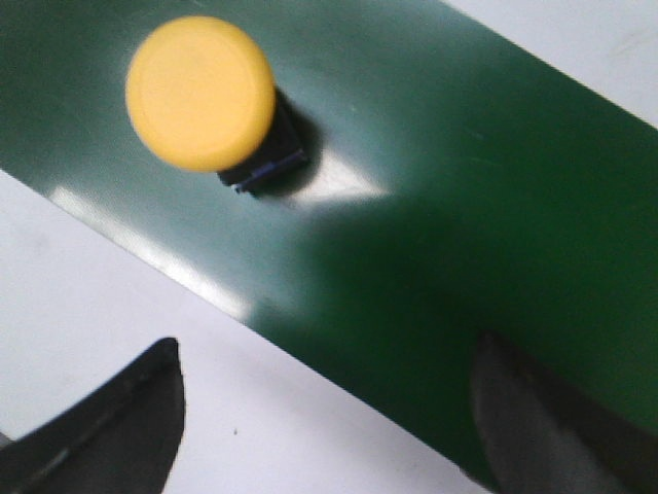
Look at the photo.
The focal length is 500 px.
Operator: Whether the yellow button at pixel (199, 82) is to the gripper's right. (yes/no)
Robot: no
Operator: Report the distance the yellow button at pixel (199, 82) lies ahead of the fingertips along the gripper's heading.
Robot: 3.7 centimetres ahead.
